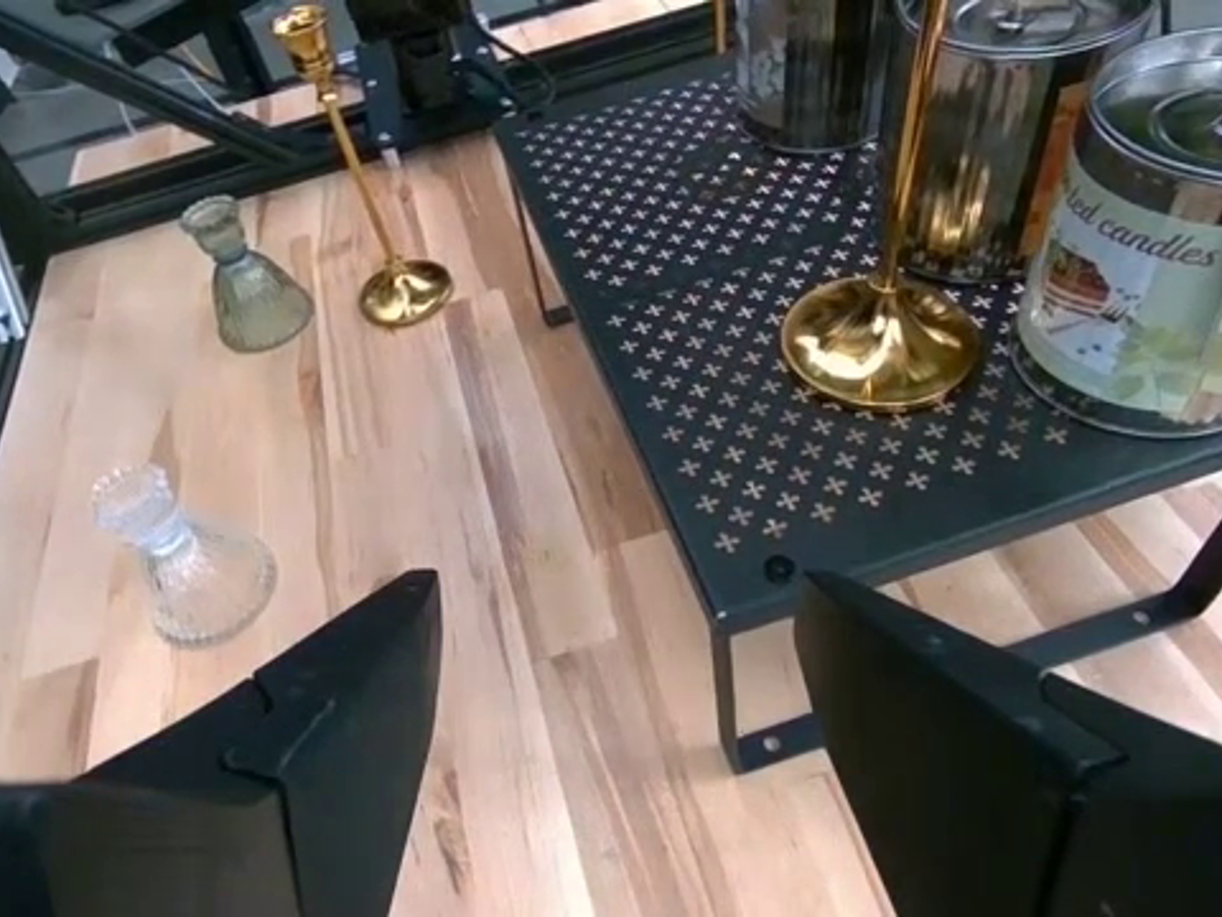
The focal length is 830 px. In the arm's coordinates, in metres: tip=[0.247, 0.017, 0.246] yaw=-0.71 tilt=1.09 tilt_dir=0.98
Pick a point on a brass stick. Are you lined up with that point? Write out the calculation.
Brass stick: at (933, 39)
Spot straight below the gripper: below the image
Gap right in the image ≈ 0.087 m
Gap up in the image ≈ 0.169 m
Image right, in the arm's axes = (cos(yaw), sin(yaw)) = (cos(-0.71), sin(-0.71)) = (0.758, -0.652)
Image up, in the arm's axes = (-sin(yaw), cos(yaw)) = (0.652, 0.758)
Move = gap right × image right + gap up × image up = 0.087 × (0.758, -0.652) + 0.169 × (0.652, 0.758) = (0.176, 0.071) m
Goal = tip + move = (0.247, 0.017) + (0.176, 0.071) = (0.423, 0.088) m
Distance to move = √(0.176² + 0.071²) = 0.190 m
Lined up (within 0.02 m)? 0.190 ≥ 0.02, so no
